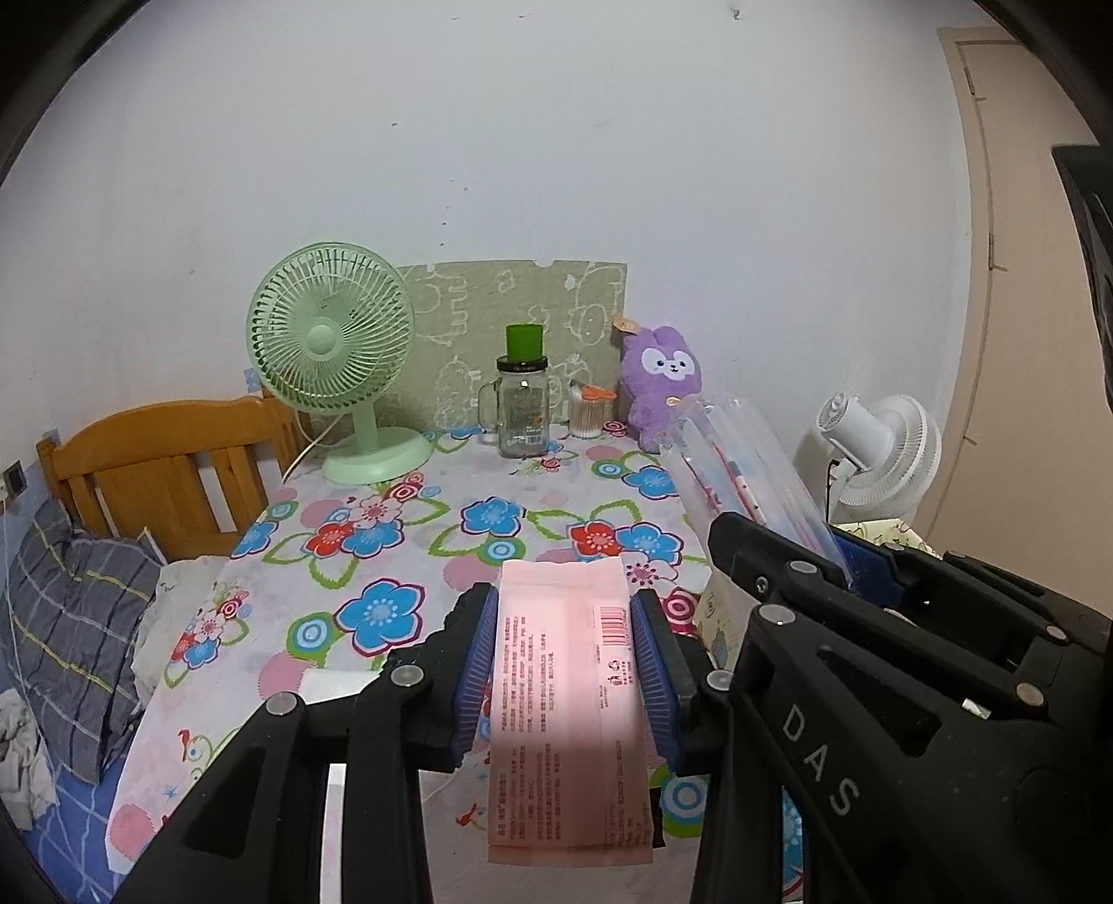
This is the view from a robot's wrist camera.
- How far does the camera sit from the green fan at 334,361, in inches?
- 16.8 in
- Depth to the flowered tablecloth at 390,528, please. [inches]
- 17.9 in
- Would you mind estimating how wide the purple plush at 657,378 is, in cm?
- 13.6 cm
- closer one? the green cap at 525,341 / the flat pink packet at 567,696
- the flat pink packet
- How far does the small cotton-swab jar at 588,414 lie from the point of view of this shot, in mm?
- 669 mm
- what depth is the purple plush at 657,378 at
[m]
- 0.632 m
